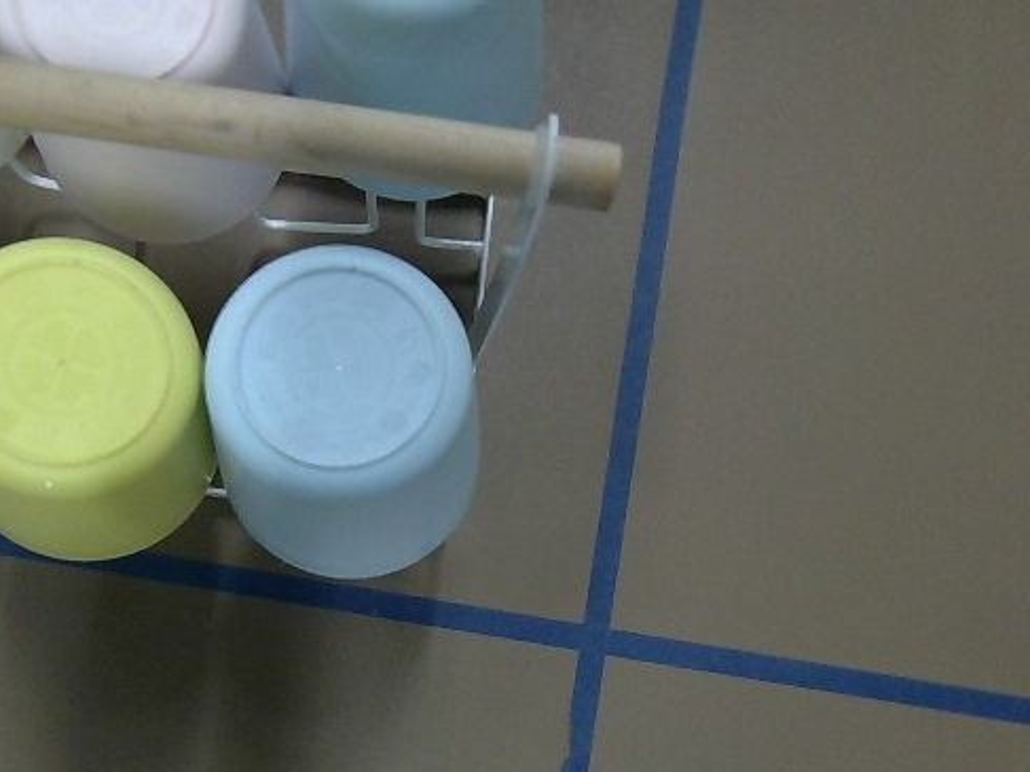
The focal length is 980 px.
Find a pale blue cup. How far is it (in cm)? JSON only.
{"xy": [337, 371], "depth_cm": 20.9}
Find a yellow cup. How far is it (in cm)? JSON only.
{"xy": [60, 358], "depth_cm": 20.9}
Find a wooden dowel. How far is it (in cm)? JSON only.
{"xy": [299, 136], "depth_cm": 19.6}
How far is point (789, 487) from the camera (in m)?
0.37
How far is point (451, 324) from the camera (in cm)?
21.1
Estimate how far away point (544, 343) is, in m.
0.37
